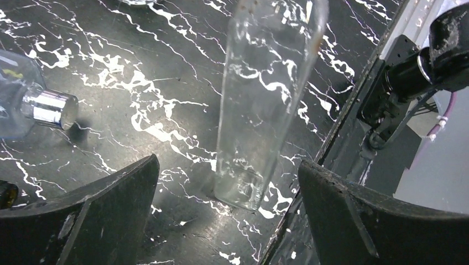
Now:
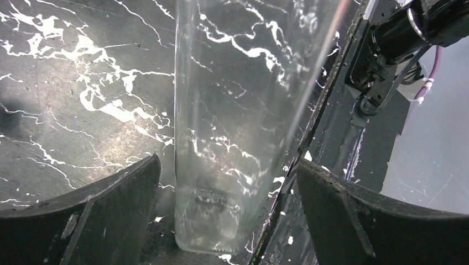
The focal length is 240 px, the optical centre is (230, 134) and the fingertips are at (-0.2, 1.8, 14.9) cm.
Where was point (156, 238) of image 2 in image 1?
[179, 239]
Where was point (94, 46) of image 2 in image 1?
[145, 79]
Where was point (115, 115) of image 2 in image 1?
[156, 135]
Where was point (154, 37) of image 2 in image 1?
[191, 72]
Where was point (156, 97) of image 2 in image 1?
[189, 122]
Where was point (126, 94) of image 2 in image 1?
[166, 118]
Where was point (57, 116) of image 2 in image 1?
[113, 134]
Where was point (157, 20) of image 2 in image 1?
[195, 59]
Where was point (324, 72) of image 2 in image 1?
[337, 107]
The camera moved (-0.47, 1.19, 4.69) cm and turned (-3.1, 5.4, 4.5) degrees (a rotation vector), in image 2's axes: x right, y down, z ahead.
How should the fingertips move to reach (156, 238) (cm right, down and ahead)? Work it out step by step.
Same point in image 1: (179, 239)
Lens distortion: small
Corrected for the turn = (179, 239) rotated by (3.1, -5.4, -4.5) degrees = (164, 231)
Disparity in x = 164 - 156 = 8 px, too small to triangulate
Depth: about 20.9 cm
Right of the camera = (x - centre x) * depth / focal length = (156 - 230) * 20.9 / 240 = -6.4 cm
Down from the camera = (y - centre y) * depth / focal length = (238 - 134) * 20.9 / 240 = 9.1 cm
Offset = (right, down, depth) - fingertips = (-6.4, 9.1, 20.9) - (-0.2, 1.8, 14.9) = (-6.2, 7.3, 6.0) cm
Is that point where the fingertips would close? no
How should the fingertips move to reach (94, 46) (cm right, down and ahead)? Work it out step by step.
Same point in image 1: (145, 79)
Lens distortion: small
Corrected for the turn = (145, 79) rotated by (3.1, -5.4, -4.5) degrees = (112, 71)
Disparity in y = 71 - 46 = 25 px
Pixels from centre = 71 - 134 = -63 px
Depth = (focal length * move down - pixels from centre * move ahead) / disparity = (240 * 1.19 - (-63) * 4.69) / 25 = (285.6 - (-295.47)) / 25 = 581.07 / 25 = 23.2 cm
Right of the camera: about -13.2 cm
Down from the camera: about -8.7 cm
Offset = (right, down, depth) - fingertips = (-13.2, -8.7, 23.2) - (-0.2, 1.8, 14.9) = (-13.0, -10.5, 8.3) cm
Is that point where the fingertips would close? no
